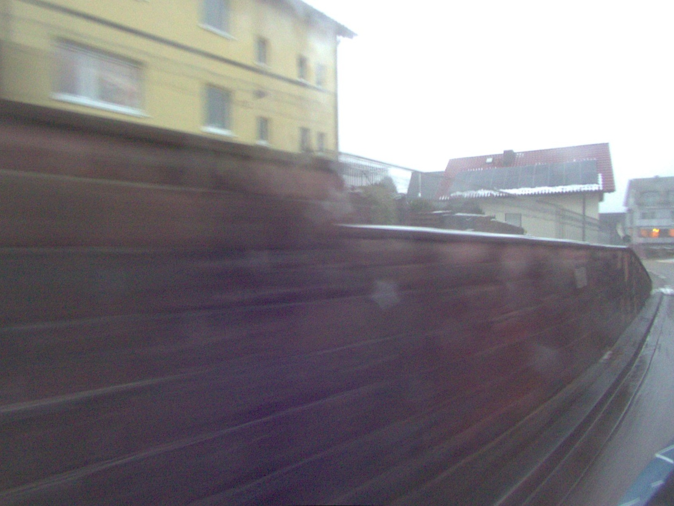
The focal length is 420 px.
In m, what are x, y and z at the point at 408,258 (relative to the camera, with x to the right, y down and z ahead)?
(0.44, 0.03, 2.60)

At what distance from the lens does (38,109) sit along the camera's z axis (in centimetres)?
163

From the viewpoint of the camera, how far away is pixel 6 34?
4.65 feet

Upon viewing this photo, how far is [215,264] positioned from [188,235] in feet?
0.52

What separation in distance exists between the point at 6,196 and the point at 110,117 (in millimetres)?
458

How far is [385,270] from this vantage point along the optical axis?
2.46 m

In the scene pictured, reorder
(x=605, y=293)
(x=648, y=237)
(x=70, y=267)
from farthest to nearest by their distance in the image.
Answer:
(x=648, y=237) → (x=605, y=293) → (x=70, y=267)

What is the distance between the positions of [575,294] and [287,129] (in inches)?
163

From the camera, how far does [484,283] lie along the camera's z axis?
10.5 feet

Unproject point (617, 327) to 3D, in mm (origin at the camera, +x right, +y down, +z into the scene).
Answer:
(4470, 1146, 6719)

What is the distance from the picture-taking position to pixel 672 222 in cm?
7176

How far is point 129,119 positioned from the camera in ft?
5.81

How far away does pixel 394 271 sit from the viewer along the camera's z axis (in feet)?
8.23

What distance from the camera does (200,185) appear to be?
1.73 meters

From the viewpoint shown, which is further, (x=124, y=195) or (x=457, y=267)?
(x=457, y=267)

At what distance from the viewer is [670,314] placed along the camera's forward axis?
10.2m

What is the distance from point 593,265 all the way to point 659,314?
6067 millimetres

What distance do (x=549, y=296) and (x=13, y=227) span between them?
4.26 meters

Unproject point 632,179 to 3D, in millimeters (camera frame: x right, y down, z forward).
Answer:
(55109, -13215, 78610)

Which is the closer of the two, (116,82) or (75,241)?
(75,241)

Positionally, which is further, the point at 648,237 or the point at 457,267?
the point at 648,237

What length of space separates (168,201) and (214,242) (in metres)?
0.24

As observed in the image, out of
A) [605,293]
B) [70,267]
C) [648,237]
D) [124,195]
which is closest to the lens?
[70,267]
